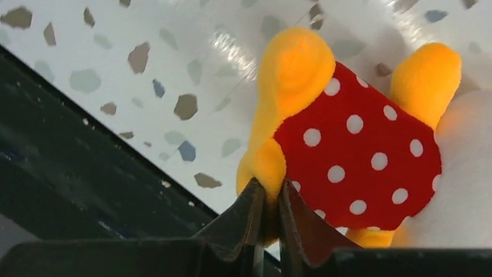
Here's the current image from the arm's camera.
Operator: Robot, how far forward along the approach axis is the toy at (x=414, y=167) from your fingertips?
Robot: 0.9 cm
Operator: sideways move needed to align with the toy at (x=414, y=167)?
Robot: right by 6.7 cm
